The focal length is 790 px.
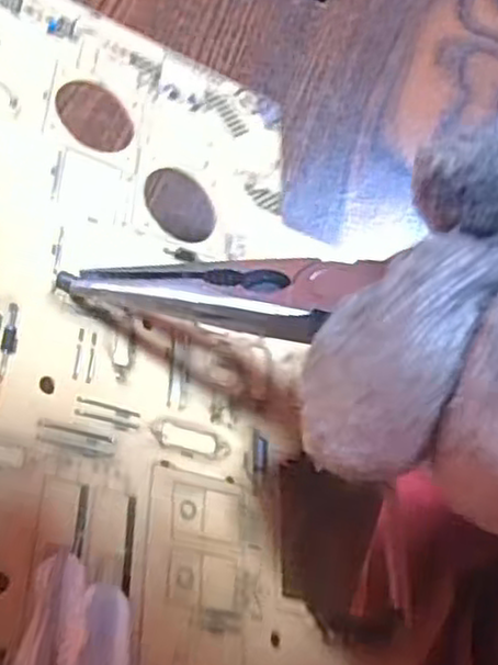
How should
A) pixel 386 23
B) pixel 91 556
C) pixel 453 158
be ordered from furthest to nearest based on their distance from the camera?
pixel 386 23, pixel 91 556, pixel 453 158

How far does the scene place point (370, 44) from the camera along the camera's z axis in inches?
13.69

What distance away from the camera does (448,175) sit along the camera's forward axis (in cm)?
13.8

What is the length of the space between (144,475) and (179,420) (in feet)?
0.056

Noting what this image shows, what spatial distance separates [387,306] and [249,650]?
8.8 cm

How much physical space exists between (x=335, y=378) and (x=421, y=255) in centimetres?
2.6

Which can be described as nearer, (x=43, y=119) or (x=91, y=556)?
(x=91, y=556)

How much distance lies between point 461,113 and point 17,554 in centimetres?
26.4

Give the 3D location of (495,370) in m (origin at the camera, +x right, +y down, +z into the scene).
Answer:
(0.038, 0.005, 0.127)

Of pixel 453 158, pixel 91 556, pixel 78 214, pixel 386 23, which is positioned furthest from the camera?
pixel 386 23

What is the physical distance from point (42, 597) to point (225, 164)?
0.439 feet

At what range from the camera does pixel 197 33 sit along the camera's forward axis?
0.350 m

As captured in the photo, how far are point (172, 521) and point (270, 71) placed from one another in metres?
0.230

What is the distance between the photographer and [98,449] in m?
0.173

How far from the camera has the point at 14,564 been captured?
15.3 centimetres

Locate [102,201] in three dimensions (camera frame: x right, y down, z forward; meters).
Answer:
(-0.038, -0.034, 0.200)

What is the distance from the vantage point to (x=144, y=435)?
0.181 meters

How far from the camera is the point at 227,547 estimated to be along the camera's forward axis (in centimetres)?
18.4

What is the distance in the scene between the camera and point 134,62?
8.96 inches

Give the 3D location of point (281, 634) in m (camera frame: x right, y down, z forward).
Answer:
(0.007, 0.065, 0.184)

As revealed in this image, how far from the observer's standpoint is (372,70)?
34.4 centimetres

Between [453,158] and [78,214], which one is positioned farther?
[78,214]

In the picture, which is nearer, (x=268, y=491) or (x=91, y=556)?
(x=91, y=556)
